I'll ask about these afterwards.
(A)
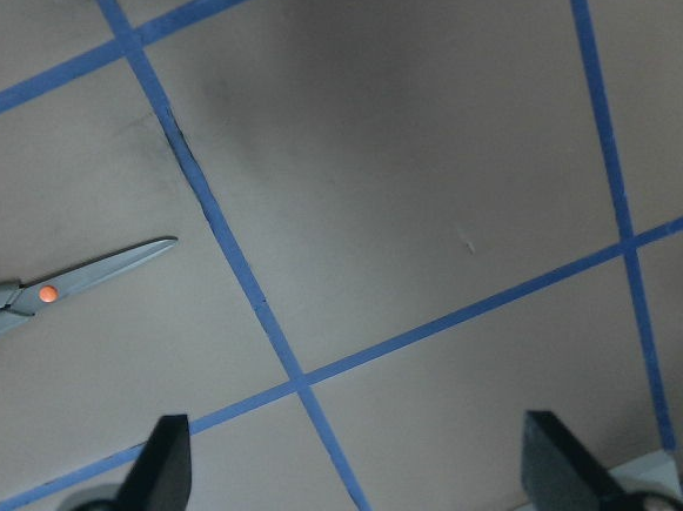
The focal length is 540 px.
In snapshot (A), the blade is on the left.
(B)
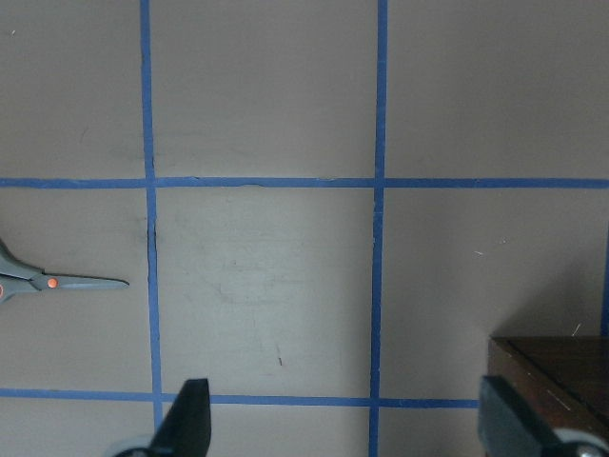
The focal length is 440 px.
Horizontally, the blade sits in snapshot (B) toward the left.
